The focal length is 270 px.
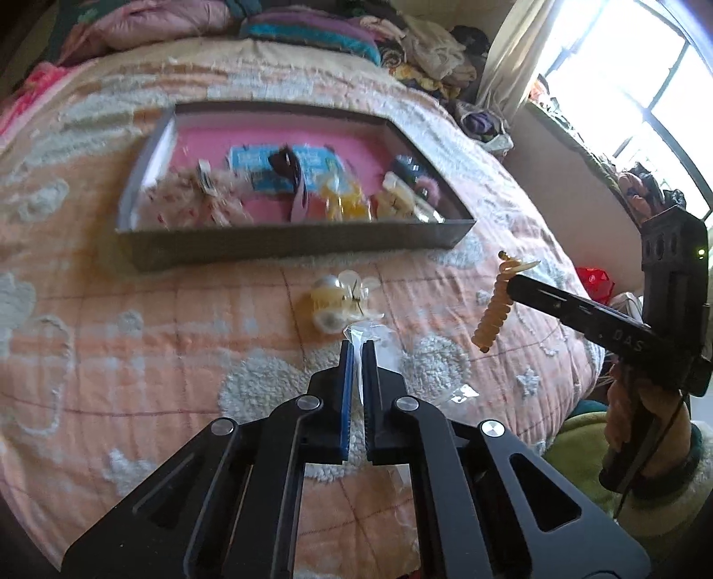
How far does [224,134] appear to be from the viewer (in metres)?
0.261

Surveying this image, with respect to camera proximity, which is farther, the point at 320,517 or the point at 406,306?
the point at 406,306

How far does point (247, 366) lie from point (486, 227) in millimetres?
322

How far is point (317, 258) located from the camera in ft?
0.677

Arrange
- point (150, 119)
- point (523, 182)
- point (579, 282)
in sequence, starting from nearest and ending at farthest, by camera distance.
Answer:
point (150, 119)
point (579, 282)
point (523, 182)

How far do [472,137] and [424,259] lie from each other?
140.5 centimetres

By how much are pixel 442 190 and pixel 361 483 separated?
0.287 m

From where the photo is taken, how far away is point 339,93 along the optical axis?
0.474 meters

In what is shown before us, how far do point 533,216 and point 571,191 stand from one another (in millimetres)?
1286

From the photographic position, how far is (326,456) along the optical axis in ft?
0.209

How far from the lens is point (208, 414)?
123mm

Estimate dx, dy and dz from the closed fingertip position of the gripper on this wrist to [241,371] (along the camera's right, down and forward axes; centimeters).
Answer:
(-6.6, 1.6, 1.2)

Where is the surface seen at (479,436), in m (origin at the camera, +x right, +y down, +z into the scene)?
(0.034, 0.042, 0.061)

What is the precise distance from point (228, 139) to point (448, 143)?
41.8 centimetres

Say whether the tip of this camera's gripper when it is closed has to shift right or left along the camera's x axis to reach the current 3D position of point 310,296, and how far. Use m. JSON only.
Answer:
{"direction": "left", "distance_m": 0.031}

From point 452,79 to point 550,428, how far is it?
1874 mm

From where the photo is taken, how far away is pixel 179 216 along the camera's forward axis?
0.493 feet

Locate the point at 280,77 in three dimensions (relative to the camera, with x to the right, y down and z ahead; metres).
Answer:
(-0.159, -0.433, 0.438)

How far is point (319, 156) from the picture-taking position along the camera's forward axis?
0.282 metres

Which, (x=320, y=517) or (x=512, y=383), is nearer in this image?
(x=320, y=517)

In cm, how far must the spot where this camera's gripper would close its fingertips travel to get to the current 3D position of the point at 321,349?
4.5

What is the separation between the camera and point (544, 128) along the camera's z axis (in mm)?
1211

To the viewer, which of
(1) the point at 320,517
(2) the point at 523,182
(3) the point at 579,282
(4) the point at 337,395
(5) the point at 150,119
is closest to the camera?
(4) the point at 337,395

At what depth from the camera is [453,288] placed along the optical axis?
243mm

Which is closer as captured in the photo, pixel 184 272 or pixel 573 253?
pixel 184 272

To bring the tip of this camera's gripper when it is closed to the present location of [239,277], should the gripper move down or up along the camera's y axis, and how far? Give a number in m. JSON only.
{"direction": "up", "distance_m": 0.040}

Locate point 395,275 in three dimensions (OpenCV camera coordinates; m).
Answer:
(0.032, -0.007, 0.227)
